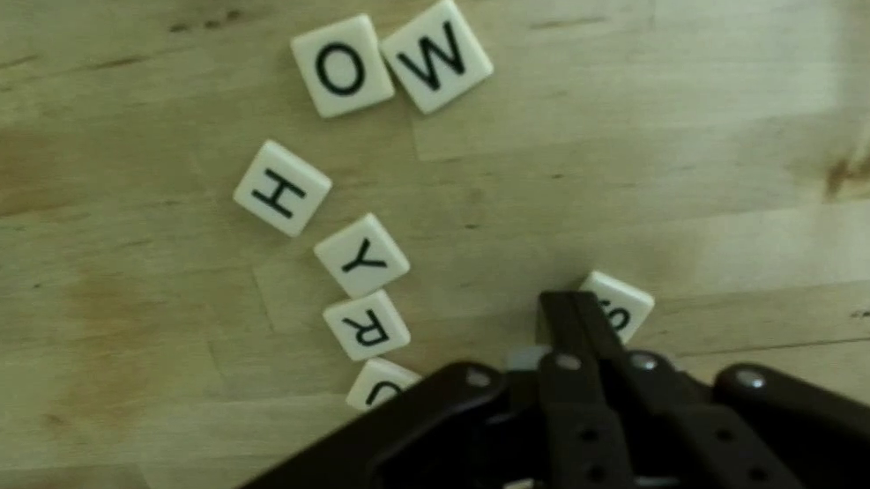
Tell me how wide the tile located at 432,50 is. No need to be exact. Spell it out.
Two centimetres

